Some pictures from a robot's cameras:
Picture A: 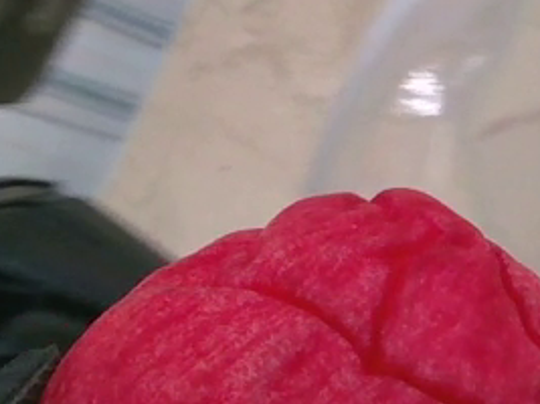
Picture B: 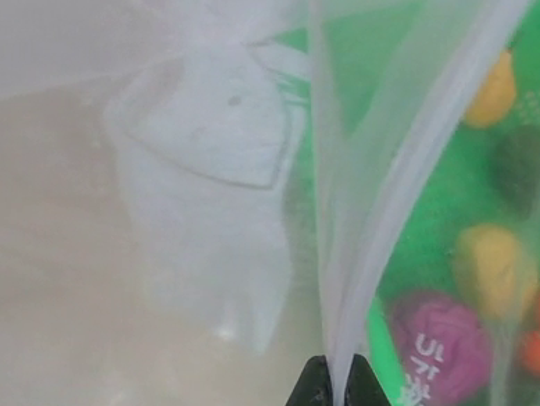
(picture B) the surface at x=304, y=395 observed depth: 3.1 in.
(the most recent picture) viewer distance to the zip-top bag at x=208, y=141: 14.1 in.
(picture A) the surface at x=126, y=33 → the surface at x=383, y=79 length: 11.6 in.
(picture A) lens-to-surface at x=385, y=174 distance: 19.3 in.
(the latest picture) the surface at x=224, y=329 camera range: 13.1 in.
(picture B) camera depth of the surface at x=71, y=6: 14.3 in.
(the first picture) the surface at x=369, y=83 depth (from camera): 20.0 in.
